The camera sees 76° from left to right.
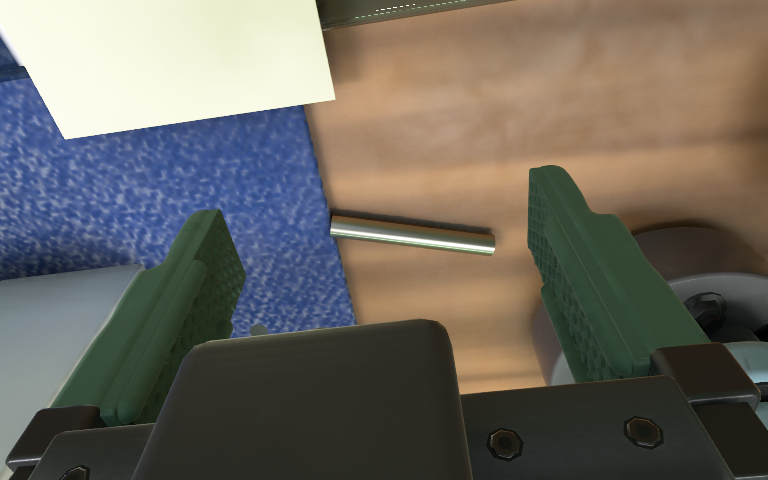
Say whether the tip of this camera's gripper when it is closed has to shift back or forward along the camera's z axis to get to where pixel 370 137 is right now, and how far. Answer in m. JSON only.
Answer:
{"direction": "forward", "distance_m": 0.115}

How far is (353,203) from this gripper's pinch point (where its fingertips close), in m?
0.141

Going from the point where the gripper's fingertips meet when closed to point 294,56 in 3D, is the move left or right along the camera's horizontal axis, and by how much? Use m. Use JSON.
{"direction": "left", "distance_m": 0.039}

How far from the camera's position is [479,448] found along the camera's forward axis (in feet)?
0.214

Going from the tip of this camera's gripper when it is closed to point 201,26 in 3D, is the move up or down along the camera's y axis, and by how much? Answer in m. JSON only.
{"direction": "up", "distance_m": 0.090}

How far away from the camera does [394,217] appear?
0.303 metres

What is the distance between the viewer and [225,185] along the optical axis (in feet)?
0.922

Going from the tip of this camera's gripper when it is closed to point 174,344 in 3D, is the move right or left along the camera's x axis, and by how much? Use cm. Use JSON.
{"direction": "left", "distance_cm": 4.8}

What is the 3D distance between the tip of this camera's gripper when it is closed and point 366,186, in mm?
135

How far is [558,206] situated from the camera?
0.127 meters

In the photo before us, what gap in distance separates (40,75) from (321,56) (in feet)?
0.435

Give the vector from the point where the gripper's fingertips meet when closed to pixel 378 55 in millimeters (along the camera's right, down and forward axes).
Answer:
(-1, -88, 90)

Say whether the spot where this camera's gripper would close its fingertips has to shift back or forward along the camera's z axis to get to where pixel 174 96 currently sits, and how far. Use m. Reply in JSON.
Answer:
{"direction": "forward", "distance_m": 0.078}

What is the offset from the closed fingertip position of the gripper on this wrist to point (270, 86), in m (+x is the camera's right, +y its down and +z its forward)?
(-0.052, -0.068, 0.076)

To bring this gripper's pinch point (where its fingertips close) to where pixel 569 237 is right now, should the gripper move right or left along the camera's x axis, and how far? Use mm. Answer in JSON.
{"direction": "right", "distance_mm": 46}

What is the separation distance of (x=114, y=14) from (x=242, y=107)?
65 mm

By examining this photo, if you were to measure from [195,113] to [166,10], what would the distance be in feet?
0.153

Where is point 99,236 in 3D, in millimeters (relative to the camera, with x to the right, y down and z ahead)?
(-174, -2, 301)

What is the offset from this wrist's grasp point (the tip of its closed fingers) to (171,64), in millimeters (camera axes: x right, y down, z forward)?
(-96, -77, 70)

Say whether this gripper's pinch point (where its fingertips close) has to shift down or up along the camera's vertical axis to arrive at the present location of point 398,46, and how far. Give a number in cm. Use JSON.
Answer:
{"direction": "up", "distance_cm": 9.2}
